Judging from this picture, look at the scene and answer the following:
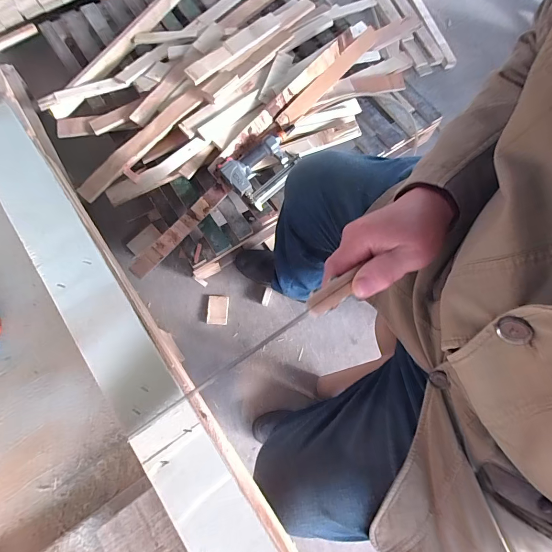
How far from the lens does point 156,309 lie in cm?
99.2

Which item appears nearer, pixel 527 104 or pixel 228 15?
pixel 527 104

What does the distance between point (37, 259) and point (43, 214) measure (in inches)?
2.00

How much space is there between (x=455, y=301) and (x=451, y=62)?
1.44m

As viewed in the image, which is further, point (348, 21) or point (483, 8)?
point (483, 8)

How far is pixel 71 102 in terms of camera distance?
1019 millimetres

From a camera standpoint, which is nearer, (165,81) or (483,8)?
(165,81)

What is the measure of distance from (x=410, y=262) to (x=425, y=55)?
136.8cm

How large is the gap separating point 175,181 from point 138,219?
0.21m

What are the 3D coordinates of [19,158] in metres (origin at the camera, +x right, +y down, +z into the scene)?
(-0.290, -0.133, 0.374)

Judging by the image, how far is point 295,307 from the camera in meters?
1.02

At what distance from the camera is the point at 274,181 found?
953 mm

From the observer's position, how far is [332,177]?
0.54 metres

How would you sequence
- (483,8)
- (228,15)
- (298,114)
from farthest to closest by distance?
1. (483,8)
2. (228,15)
3. (298,114)

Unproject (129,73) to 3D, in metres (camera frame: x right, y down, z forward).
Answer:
(-0.455, -0.631, 1.033)

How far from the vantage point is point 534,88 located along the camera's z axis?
0.22m

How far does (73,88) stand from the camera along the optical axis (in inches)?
40.07

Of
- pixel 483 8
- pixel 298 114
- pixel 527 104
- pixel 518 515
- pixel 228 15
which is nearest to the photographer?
pixel 527 104

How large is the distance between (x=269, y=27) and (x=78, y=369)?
112.7 centimetres

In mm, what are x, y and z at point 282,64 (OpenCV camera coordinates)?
(20, -655, 1025)

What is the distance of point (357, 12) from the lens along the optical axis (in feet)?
3.90

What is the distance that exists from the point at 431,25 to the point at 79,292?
1.65 meters

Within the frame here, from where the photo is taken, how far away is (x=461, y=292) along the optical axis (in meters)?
0.25
